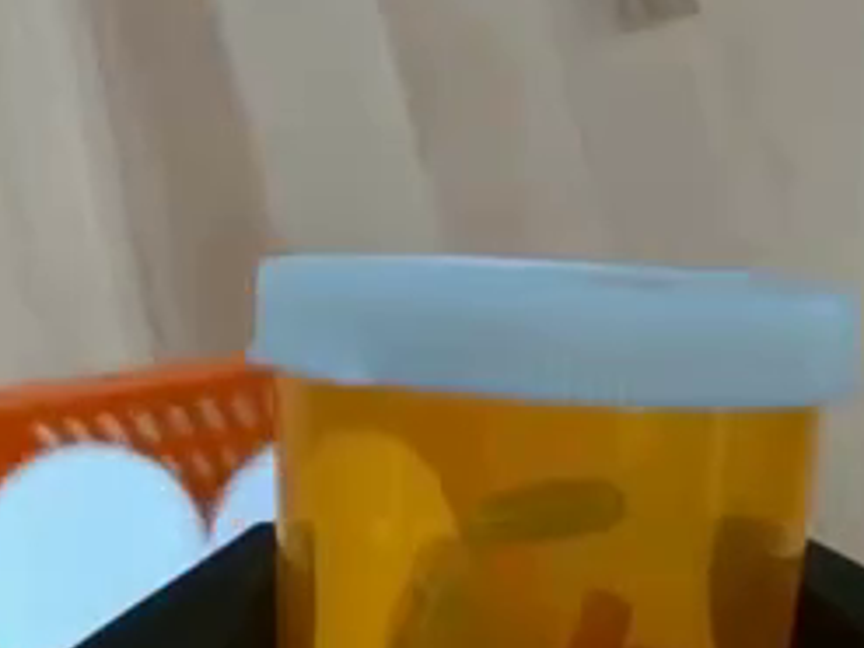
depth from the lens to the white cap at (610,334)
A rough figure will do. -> 7 cm
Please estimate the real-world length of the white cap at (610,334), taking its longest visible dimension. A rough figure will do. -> 4 cm
